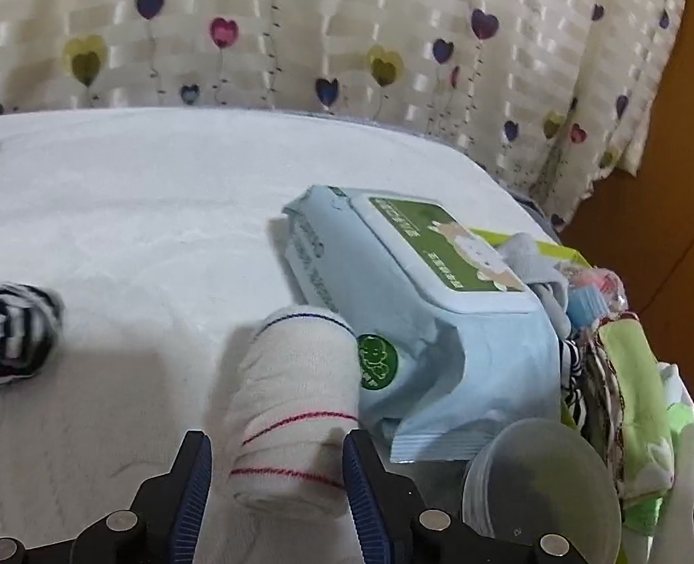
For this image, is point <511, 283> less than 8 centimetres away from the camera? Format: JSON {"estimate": false}
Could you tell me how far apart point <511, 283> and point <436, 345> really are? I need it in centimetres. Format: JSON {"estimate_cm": 5.5}
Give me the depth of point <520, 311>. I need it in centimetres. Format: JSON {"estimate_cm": 16.3}
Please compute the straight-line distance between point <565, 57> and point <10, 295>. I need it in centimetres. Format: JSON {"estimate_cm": 101.3}
